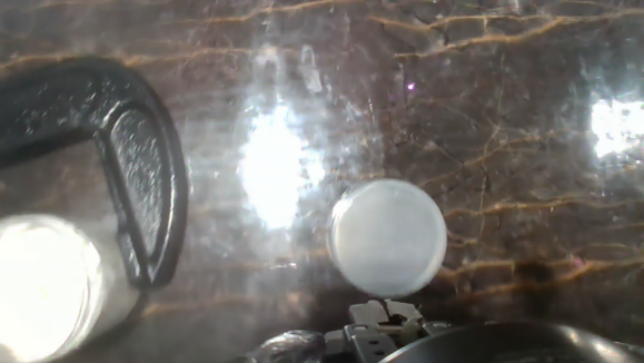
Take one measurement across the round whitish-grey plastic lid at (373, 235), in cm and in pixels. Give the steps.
Real size ~ 6.4 cm
Endpoints: (332, 229), (445, 247)
Size in the image = sqrt((445 - 332)**2 + (247 - 229)**2) = 114 px
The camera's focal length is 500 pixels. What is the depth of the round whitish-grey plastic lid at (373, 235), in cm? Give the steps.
Distance from the camera = focal length * real size / size in the image = 500 * 6.4 / 114 = 28.1 cm
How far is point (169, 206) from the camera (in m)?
0.284
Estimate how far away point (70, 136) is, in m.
0.295
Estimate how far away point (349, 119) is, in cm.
30.3
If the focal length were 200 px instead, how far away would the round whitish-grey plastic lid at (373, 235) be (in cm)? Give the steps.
Distance from the camera = focal length * real size / size in the image = 200 * 6.4 / 114 = 11.2 cm
